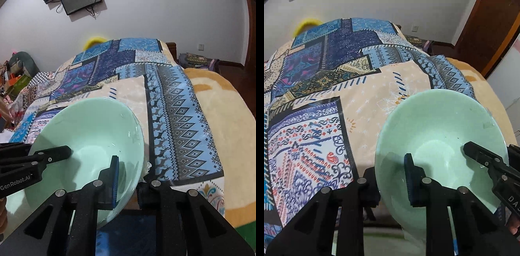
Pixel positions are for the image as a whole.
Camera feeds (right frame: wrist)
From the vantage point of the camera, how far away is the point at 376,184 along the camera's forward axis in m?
0.080

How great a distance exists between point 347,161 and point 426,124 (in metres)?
0.105

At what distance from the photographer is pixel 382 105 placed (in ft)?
0.583

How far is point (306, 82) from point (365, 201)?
288 millimetres

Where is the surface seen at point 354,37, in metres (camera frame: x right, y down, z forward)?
(-0.136, -0.319, 0.324)

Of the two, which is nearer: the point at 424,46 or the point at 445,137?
the point at 445,137

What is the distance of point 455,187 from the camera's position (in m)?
0.123

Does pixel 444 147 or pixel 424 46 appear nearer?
pixel 444 147

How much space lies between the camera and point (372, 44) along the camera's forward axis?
0.993ft

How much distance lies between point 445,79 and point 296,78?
1.368 ft

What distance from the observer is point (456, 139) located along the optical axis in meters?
0.141

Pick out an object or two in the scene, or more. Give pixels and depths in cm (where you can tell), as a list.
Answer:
- wooden door (491, 33)
- pale green bowl (436, 126): 13.9 cm
- patterned cloth (315, 98): 15.8 cm

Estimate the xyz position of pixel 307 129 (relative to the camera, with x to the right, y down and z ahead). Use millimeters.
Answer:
(-121, 3, 143)

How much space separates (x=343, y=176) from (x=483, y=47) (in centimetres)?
202.1

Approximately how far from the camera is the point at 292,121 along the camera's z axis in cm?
13.9

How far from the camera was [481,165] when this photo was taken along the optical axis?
0.391 ft

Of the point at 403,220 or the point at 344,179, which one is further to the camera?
the point at 344,179

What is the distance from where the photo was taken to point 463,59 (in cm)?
148.6
